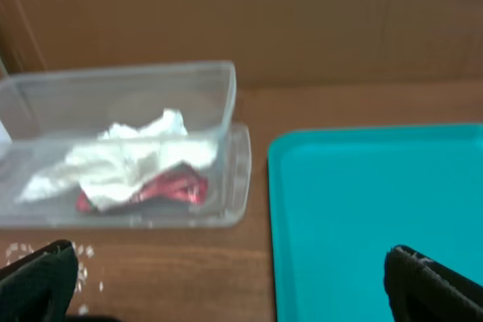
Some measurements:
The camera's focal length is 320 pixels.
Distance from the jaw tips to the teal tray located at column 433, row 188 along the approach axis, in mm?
Approx. 210 millimetres
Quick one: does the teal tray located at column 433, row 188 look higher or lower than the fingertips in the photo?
Higher
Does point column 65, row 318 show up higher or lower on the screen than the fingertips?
Lower
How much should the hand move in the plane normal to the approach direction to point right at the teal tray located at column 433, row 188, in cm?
Right 21 centimetres / down 12 centimetres
